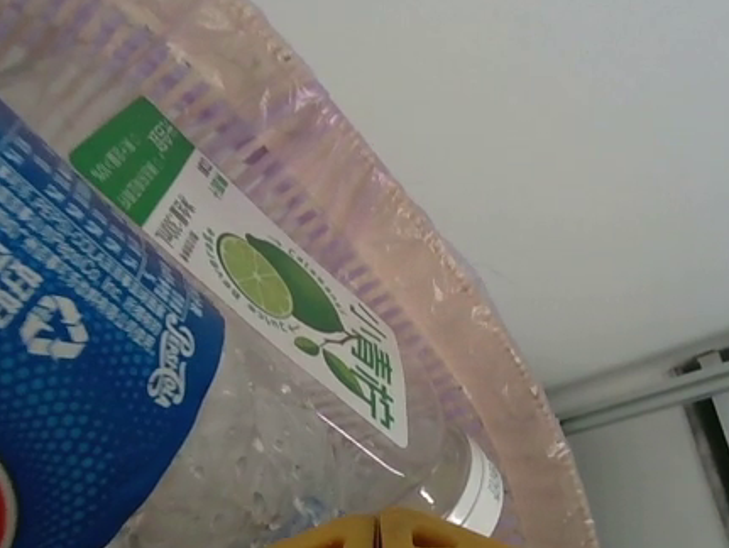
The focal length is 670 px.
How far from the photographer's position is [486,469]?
0.183m

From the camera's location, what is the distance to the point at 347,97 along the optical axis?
418 millimetres

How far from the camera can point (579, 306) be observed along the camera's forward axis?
2.425 feet

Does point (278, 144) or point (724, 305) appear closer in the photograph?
point (278, 144)

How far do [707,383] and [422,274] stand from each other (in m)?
0.813

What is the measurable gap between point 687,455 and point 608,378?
0.492 ft

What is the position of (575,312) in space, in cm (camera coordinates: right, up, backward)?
(23.8, -4.3, -74.8)

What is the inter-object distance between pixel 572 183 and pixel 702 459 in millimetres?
583

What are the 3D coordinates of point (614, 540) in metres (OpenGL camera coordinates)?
(0.360, -0.383, -0.939)

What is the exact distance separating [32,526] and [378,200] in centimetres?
13.1

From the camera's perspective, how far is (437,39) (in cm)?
38.4

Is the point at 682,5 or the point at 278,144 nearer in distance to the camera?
the point at 278,144

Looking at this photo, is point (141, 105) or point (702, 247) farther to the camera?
point (702, 247)

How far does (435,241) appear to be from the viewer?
19.2 cm

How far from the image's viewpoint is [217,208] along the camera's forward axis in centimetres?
15.4

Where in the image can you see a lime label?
(271,312)

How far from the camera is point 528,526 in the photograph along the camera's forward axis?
7.79 inches

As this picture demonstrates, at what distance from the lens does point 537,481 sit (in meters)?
0.201

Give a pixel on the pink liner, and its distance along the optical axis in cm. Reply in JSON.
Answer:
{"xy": [389, 295], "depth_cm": 19.8}
